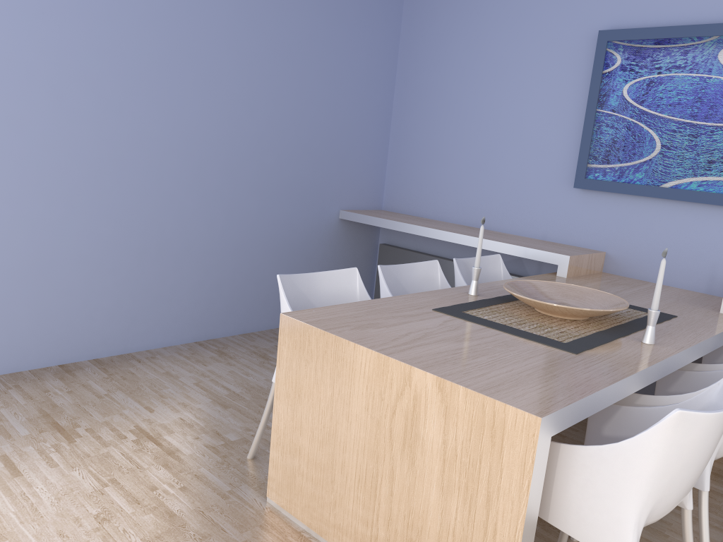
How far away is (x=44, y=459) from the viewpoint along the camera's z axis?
2432mm

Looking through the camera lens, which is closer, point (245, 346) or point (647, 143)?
point (647, 143)

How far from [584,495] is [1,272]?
2832 millimetres

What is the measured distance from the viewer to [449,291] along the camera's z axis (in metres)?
2.78

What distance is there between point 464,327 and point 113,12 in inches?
96.2

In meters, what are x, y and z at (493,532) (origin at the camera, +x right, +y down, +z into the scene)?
(0.34, 0.67, 1.60)

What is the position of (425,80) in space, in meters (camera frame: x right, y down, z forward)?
(0.47, -1.39, 4.57)

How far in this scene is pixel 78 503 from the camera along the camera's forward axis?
2.18 meters

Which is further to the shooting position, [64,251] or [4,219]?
[64,251]

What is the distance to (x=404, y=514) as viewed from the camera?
5.97 ft

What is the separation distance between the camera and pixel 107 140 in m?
3.32

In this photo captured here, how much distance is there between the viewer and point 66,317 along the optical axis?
3.36m

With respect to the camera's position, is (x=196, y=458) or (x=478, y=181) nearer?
(x=196, y=458)

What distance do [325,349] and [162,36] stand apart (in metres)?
2.29

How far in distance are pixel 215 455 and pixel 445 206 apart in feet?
8.50

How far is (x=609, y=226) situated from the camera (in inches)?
146

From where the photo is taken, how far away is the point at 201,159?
3737mm

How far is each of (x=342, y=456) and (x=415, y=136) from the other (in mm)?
3151

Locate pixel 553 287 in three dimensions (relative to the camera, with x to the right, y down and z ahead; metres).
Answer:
(0.85, 0.07, 2.77)

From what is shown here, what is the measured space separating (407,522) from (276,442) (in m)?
0.61

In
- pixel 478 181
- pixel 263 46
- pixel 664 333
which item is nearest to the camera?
pixel 664 333

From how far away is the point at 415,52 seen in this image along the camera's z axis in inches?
182

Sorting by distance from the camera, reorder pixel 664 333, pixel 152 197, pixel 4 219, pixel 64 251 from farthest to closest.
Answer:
pixel 152 197 → pixel 64 251 → pixel 4 219 → pixel 664 333
